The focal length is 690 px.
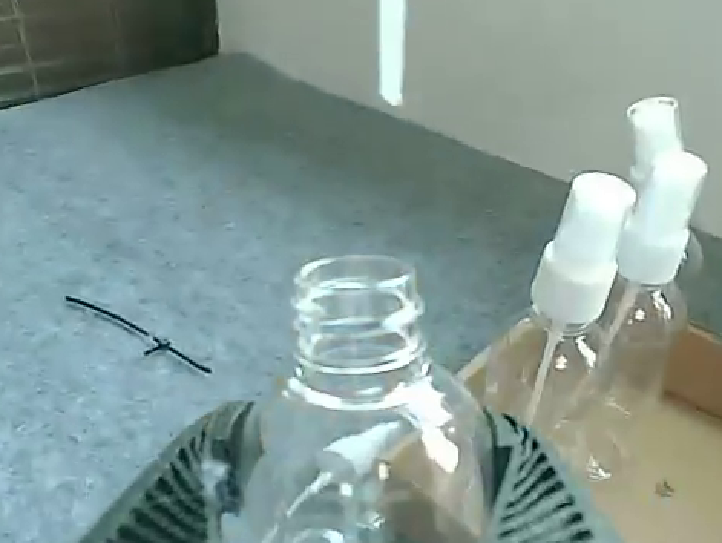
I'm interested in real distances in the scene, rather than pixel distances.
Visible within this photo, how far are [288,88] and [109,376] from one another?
0.391 meters

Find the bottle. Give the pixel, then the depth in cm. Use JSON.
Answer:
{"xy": [365, 445], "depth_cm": 9.9}

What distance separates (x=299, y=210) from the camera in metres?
0.475

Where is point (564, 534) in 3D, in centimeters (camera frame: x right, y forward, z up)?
(2.6, 8.7, -3.4)

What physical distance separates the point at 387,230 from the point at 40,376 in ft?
0.720

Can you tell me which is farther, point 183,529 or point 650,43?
point 650,43

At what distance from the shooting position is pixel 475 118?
0.549m

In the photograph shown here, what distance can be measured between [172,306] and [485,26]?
0.305 metres

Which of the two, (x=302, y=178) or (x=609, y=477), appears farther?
(x=302, y=178)

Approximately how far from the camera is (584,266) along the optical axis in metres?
0.197

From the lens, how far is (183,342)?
0.362 metres

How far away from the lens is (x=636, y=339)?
24.6 cm

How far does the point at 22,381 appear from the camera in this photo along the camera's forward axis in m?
0.339

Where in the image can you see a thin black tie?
[158, 344]

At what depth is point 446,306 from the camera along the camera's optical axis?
1.267 ft

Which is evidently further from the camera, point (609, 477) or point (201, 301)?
point (201, 301)

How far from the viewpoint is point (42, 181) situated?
1.666 feet

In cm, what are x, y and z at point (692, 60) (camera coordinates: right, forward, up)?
(20.2, 41.9, 12.9)

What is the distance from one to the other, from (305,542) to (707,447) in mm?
257
